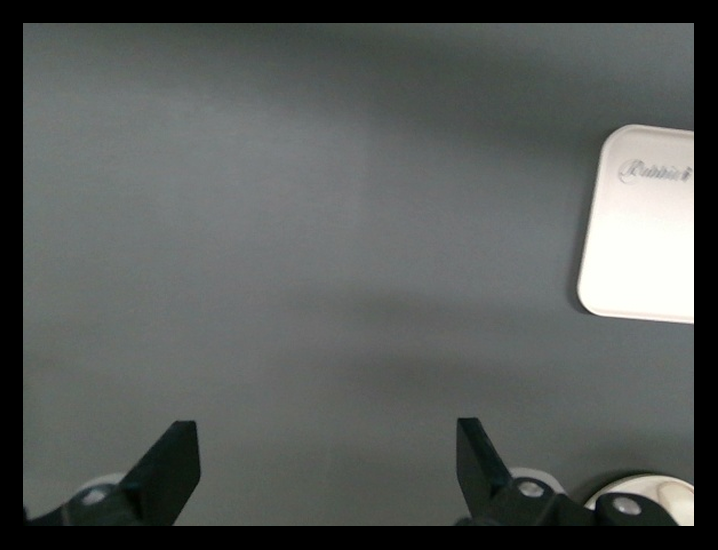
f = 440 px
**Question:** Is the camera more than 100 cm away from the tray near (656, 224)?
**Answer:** no

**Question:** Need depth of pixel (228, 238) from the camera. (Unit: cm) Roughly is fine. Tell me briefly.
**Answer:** Maybe 50 cm.

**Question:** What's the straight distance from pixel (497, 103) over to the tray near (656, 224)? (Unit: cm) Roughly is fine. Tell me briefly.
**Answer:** My estimate is 24 cm.

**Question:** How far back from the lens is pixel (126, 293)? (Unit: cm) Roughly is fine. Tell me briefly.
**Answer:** Its depth is about 50 cm.

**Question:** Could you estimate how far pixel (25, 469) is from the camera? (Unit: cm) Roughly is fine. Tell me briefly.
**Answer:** It's 53 cm away.

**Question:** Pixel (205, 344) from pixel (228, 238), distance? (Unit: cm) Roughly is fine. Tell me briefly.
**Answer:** Roughly 13 cm in a straight line.

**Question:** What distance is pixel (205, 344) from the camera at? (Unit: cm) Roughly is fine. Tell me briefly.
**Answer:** 52 cm.

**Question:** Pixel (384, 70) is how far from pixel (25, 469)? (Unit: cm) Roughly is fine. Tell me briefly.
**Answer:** It comes to 63 cm.

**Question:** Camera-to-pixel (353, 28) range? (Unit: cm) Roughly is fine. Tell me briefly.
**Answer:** Around 47 cm.

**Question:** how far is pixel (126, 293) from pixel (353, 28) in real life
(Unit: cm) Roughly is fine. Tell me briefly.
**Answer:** Roughly 39 cm.

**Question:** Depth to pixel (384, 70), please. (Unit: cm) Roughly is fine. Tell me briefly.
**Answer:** I'd say 48 cm.

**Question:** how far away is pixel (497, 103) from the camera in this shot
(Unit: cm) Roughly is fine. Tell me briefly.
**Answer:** 49 cm.

